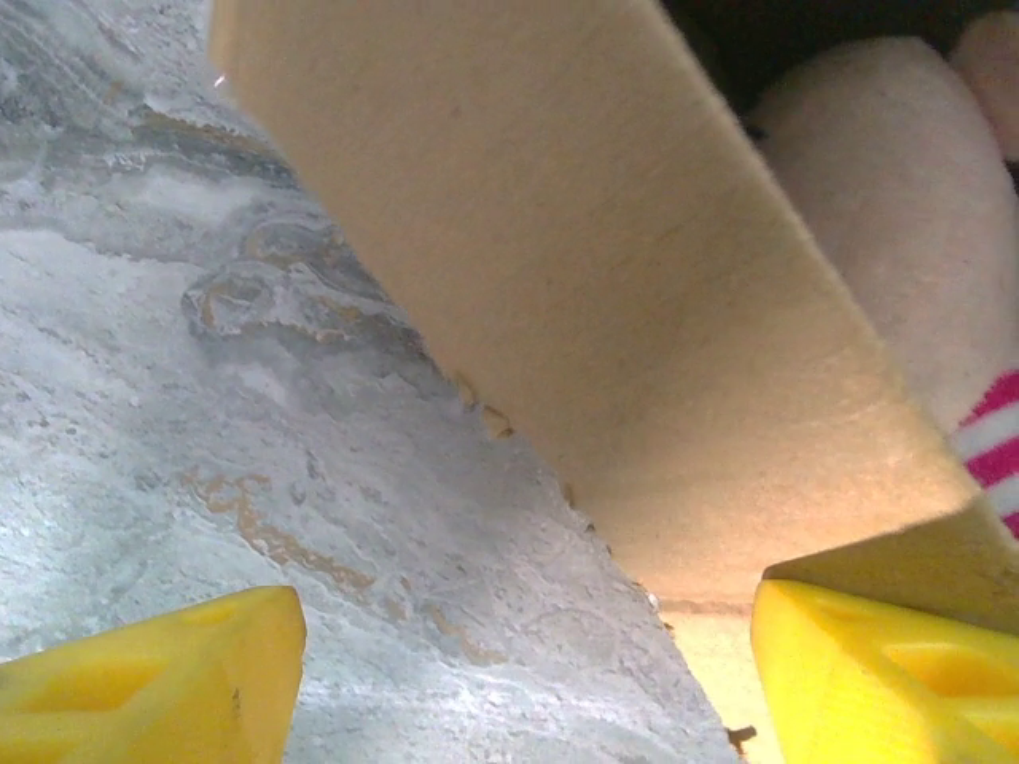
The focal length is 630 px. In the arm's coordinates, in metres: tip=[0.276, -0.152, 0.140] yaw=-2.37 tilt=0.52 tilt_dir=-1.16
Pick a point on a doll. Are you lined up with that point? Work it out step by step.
Doll: pixel (892, 207)
Spot straight below the gripper: (454, 498)
Error right in the image ≈ 0.073 m
Error up in the image ≈ 0.069 m
Image right, in the arm's axes = (cos(yaw), sin(yaw)) = (cos(-2.37), sin(-2.37)) = (-0.717, -0.697)
Image up, in the arm's axes = (-sin(yaw), cos(yaw)) = (0.697, -0.717)
Move = error right × image right + error up × image up = 0.073 × (-0.717, -0.697) + 0.069 × (0.697, -0.717) = (-0.004, -0.100) m
Target = tip + move = (0.276, -0.152) + (-0.004, -0.100) = (0.272, -0.252) m
Distance to move = √((-0.004)² + (-0.100)²) = 0.100 m
Lined up (within 0.02 m)? 0.100 ≥ 0.02, so no
